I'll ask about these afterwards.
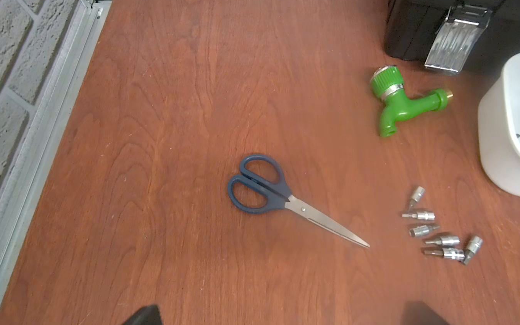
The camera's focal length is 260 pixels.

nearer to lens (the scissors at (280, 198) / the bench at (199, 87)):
scissors
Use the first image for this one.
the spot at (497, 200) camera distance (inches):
11.0
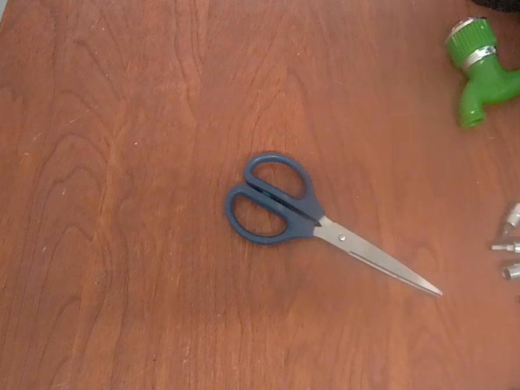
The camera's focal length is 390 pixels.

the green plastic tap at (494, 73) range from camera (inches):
11.4
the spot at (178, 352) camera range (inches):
10.8
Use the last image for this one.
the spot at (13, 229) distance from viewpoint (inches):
12.6
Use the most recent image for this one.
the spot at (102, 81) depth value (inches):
14.1
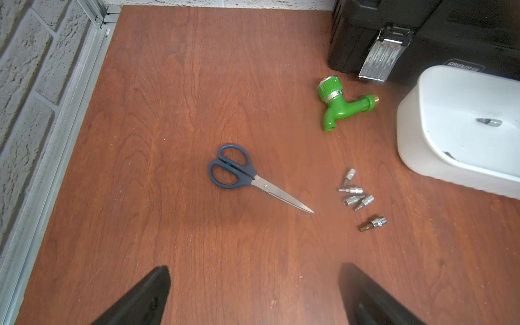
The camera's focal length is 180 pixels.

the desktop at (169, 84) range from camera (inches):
13.2
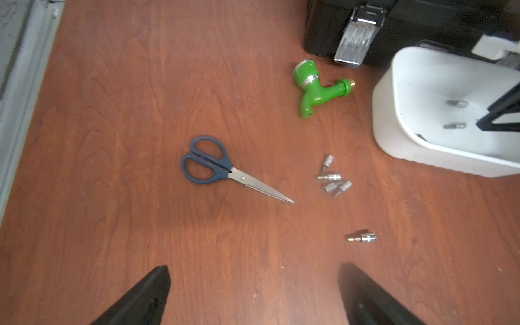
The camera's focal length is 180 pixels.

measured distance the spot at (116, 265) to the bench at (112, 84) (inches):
10.0
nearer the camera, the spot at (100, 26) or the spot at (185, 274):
spot at (185, 274)
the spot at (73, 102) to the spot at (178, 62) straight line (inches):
6.6
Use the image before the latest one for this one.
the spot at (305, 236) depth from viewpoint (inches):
10.1
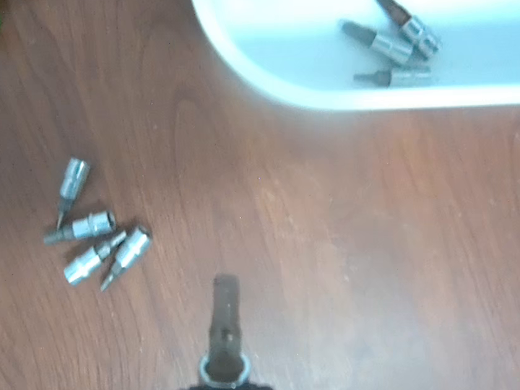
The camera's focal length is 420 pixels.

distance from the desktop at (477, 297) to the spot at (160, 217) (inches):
6.4
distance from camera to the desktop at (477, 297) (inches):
8.8
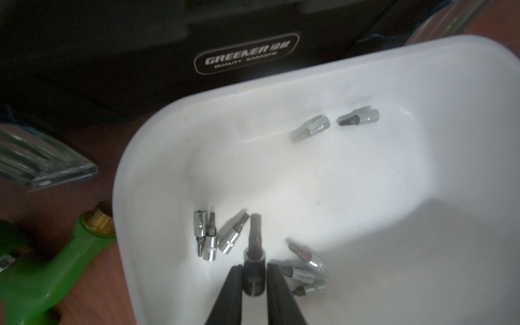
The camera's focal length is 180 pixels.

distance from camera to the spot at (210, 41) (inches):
3.2
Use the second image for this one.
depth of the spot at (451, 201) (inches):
11.1
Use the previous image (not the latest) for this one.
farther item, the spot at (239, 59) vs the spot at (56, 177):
spot at (56, 177)
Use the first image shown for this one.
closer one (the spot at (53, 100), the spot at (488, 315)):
spot at (488, 315)
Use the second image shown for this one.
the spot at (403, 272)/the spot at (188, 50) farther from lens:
spot at (188, 50)
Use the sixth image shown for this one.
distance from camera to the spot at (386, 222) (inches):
6.4
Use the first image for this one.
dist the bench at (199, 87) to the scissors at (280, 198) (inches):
7.6
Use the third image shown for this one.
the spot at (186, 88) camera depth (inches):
13.1
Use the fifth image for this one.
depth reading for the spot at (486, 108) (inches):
8.6
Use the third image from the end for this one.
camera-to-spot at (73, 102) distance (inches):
11.0
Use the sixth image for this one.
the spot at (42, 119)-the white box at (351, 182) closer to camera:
spot at (42, 119)
